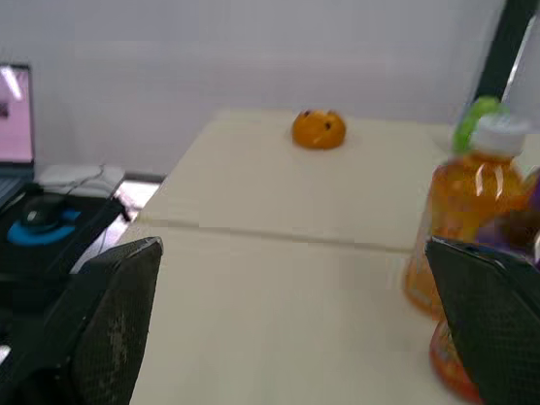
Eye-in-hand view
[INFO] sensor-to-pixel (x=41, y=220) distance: 602 millimetres
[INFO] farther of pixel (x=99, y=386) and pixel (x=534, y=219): pixel (x=534, y=219)
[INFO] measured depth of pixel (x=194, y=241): 379 millimetres
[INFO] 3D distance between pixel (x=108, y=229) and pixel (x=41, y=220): 104 millimetres
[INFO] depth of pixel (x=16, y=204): 655 millimetres
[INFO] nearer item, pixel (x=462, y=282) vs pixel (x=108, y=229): pixel (x=462, y=282)
